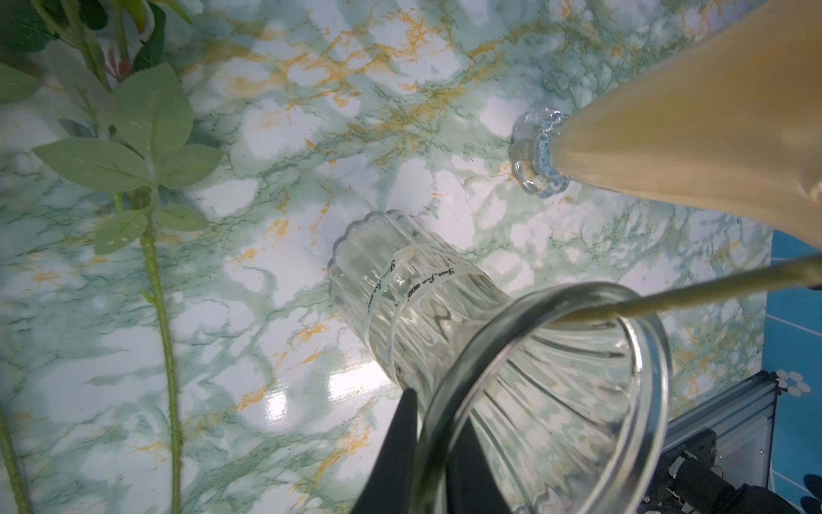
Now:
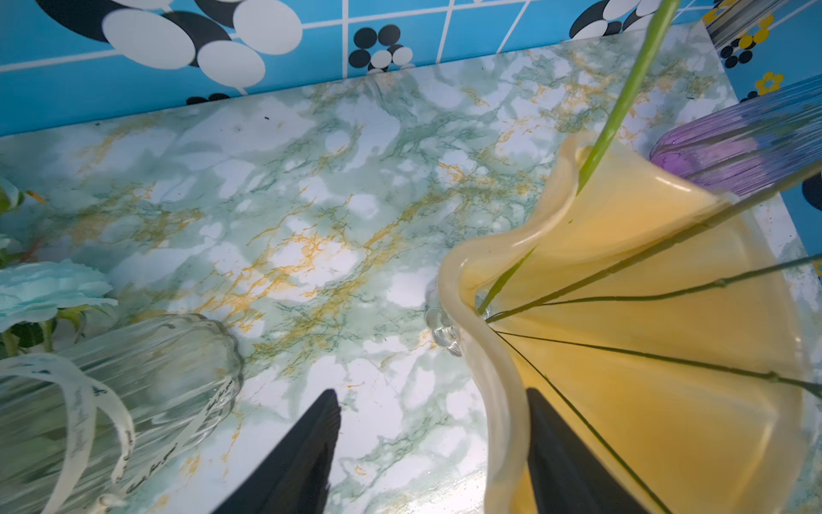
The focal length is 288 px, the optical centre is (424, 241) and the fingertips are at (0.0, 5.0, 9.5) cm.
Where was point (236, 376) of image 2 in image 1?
[327, 151]
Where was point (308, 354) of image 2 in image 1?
[400, 152]
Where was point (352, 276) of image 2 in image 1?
[452, 83]
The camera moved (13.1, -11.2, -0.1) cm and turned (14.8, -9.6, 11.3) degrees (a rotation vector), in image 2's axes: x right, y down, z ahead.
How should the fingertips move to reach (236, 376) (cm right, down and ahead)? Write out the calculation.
Same point in image 1: (327, 151)
Lens distortion: small
With the camera's turn undone = (327, 151) rotated by (-14.8, 9.6, -11.3) degrees = (373, 244)
Shift in x = 373 - 236 = 137 px
Pixels from centre = 373 - 424 = -51 px
Depth = (focal length * move right - pixels from centre * move ahead) / shift = (288 * 13.1 - (-51) * (-0.1)) / 137 = (3772.8 - 5.1) / 137 = 3767.7 / 137 = 27.5 cm
Right of the camera: about -18.1 cm
Down from the camera: about 12.1 cm
Offset = (right, down, depth) - fingertips = (-18.1, 12.1, 27.5) - (0.0, 5.0, 9.5) = (-18.1, 7.1, 18.0) cm
Would closing now pinch that exact spot? no
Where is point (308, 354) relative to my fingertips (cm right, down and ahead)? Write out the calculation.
Same point in image 1: (400, 152)
Lens distortion: small
With the camera's turn undone = (400, 152) rotated by (-14.8, 9.6, -11.3) degrees = (439, 230)
Shift in x = 439 - 308 = 131 px
Pixels from centre = 439 - 424 = 15 px
Depth = (focal length * move right - pixels from centre * move ahead) / shift = (288 * 13.1 - 15 * (-0.1)) / 131 = (3772.8 - (-1.5)) / 131 = 3774.3 / 131 = 28.8 cm
Right of the camera: about -11.7 cm
Down from the camera: about 10.6 cm
Offset = (right, down, depth) - fingertips = (-11.7, 10.6, 28.8) - (0.0, 5.0, 9.5) = (-11.7, 5.6, 19.3) cm
Would closing now pinch that exact spot? no
